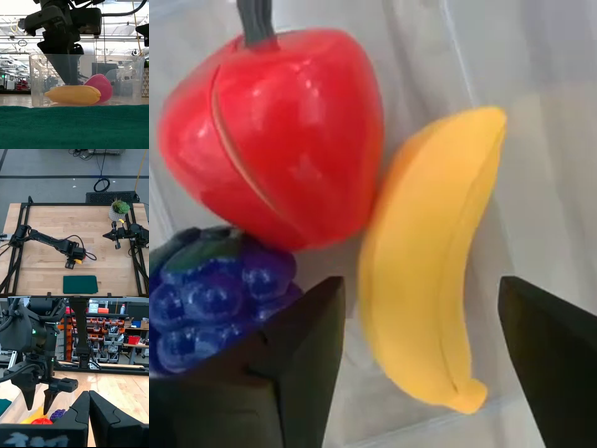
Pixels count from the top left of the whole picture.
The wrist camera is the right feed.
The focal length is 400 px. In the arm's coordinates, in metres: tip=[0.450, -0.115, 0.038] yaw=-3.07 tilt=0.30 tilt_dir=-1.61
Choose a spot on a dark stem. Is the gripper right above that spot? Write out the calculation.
Dark stem: at (256, 20)
Where the gripper would land: (421, 290)
Error right in the image ≈ -0.043 m
Error up in the image ≈ 0.069 m
Image right, in the arm's axes = (cos(yaw), sin(yaw)) = (cos(-3.07), sin(-3.07)) = (-0.997, -0.072)
Image up, in the arm's axes = (-sin(yaw), cos(yaw)) = (0.072, -0.997)
Move = error right × image right + error up × image up = -0.043 × (-0.997, -0.072) + 0.069 × (0.072, -0.997) = (0.048, -0.066) m
Target = tip + move = (0.450, -0.115) + (0.048, -0.066) = (0.498, -0.181) m
Length of the move = √(0.048² + (-0.066)²) = 0.082 m
Lined up (within 0.02 m)? 0.082 ≥ 0.02, so no
